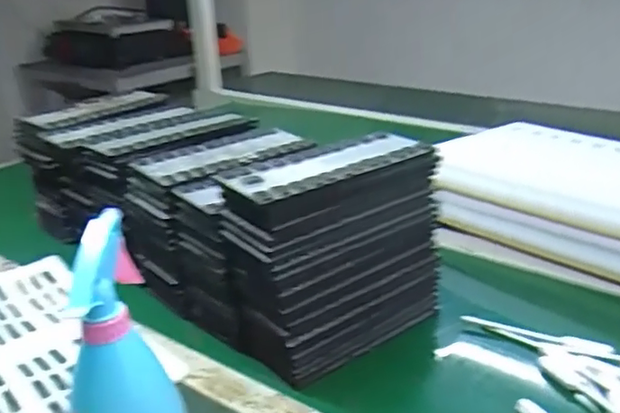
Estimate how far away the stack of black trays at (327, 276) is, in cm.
57.8
